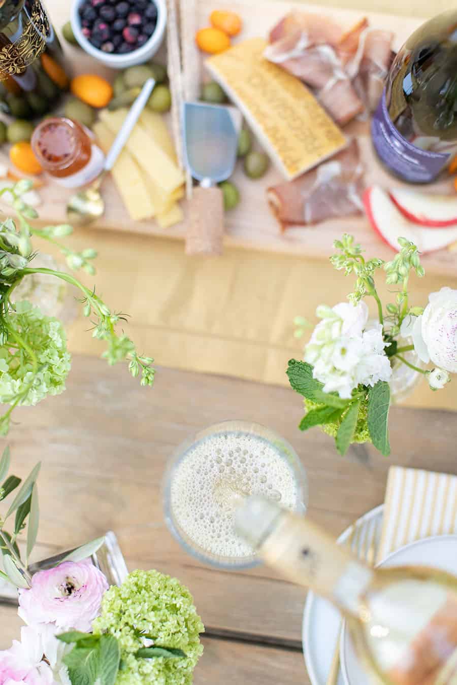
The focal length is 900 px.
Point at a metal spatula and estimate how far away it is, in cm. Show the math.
Pixel: (209, 169)
Opposite edges: (205, 252), (211, 105)
Apparent span = sqrt((211 - 205)^2 + (252 - 105)^2) = 147 px
True span: about 12.0 cm
Depth = focal length * true span / apparent span = 900 * 12.0 / 147 = 73.5 cm
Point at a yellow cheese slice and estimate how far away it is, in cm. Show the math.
Pixel: (127, 178)
Opposite edges: (98, 121), (148, 217)
Apparent span = sqrt((148 - 98)^2 + (217 - 121)^2) = 108 px
True span: about 8.9 cm
Depth = focal length * true span / apparent span = 900 * 8.9 / 108 = 74.2 cm
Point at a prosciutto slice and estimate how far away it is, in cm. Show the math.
Pixel: (333, 60)
Opposite edges: (274, 27), (382, 88)
Apparent span = sqrt((382 - 274)^2 + (88 - 27)^2) = 124 px
True span: about 10.0 cm
Depth = focal length * true span / apparent span = 900 * 10.0 / 124 = 72.6 cm
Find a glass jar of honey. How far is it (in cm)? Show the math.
Pixel: (67, 151)
Opposite edges: (39, 124), (93, 179)
Apparent span = sqrt((93 - 39)^2 + (179 - 124)^2) = 77 px
True span: about 6.0 cm
Depth = focal length * true span / apparent span = 900 * 6.0 / 77 = 70.1 cm
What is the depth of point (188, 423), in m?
0.716
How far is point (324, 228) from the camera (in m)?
0.734
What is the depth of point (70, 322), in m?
0.732
